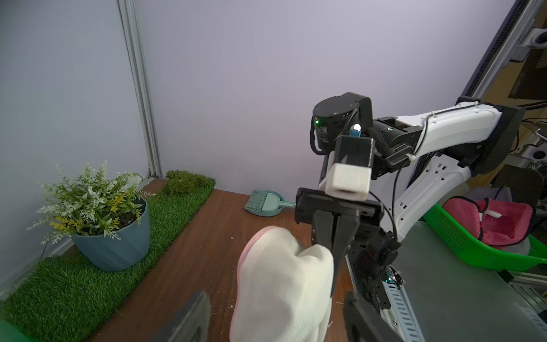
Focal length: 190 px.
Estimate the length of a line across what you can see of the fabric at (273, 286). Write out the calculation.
True size ≈ 7.2 cm
Edges: (237, 282), (330, 293)
Size in the image = sqrt((330 - 237)^2 + (293 - 282)^2) = 94 px
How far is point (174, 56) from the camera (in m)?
0.548
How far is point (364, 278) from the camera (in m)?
0.496
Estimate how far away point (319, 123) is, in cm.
25.6
